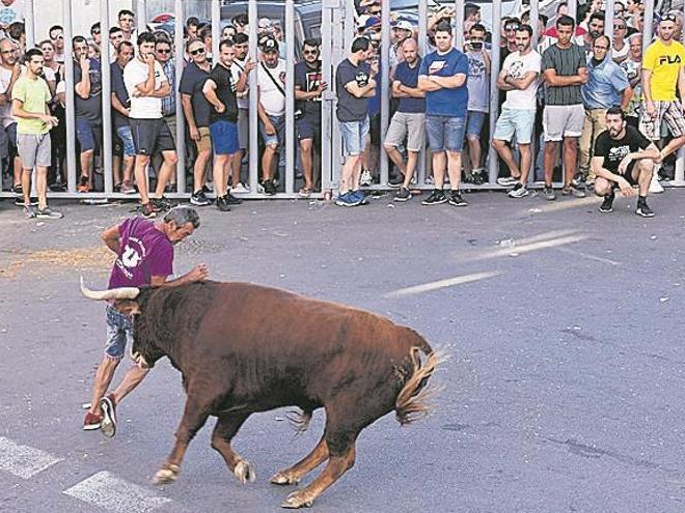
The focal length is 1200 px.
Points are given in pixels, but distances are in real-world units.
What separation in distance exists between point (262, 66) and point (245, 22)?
71cm

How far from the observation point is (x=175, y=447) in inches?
210

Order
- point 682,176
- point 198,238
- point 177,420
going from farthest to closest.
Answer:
point 682,176 → point 198,238 → point 177,420

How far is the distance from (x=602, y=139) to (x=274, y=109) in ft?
11.8

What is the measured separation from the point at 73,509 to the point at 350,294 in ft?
13.5

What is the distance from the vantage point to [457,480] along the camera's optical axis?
5714 mm

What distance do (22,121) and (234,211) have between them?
2395mm

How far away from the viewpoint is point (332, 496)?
18.3 feet

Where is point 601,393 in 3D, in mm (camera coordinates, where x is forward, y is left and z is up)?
(6903, -1477, -782)

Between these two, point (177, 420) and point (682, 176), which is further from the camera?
point (682, 176)

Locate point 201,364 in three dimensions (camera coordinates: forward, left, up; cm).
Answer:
(520, 61, -47)

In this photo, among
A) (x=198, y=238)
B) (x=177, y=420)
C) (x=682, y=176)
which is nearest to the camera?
(x=177, y=420)

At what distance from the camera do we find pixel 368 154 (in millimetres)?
13812

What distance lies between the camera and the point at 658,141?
13338 mm

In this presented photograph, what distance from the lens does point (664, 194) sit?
43.3ft

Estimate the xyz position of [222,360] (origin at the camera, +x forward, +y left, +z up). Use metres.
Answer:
(5.18, 0.52, -0.45)

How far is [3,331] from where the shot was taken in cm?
821

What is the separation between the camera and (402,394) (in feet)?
16.6

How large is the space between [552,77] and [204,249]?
4335mm

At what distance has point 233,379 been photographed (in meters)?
5.19

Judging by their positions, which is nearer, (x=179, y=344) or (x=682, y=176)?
(x=179, y=344)

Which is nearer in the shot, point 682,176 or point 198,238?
point 198,238

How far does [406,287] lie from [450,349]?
1683mm
